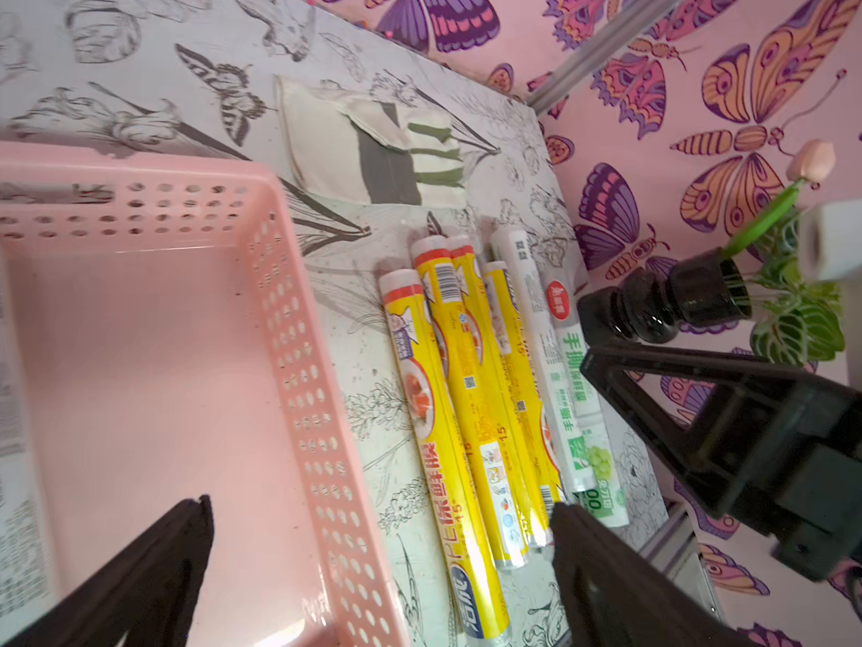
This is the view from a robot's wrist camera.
[request] Euclidean distance, fingertips → the pink basket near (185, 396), in cm? Leave out the unit.
[reply] 20.2
